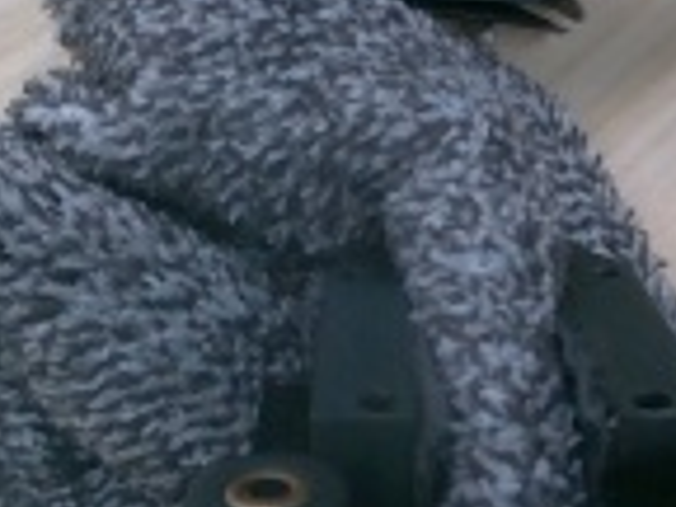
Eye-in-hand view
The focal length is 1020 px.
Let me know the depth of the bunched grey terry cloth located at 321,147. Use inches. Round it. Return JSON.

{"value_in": 3}

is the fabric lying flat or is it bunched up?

it's bunched up, with deep folds in it.

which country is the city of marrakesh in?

morocco

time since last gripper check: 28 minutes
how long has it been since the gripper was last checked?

it's been 28 minutes since the last gripper check.

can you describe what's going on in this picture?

a fluffy, speckled grey cloth fills most of the view, heaped up in folds. dark gripper parts stick in from the bottom and right, with part of the cloth running between them. a pale surface shows in the upper corners.

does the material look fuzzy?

yes, it looks fuzzy

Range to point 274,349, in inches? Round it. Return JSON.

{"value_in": 3}

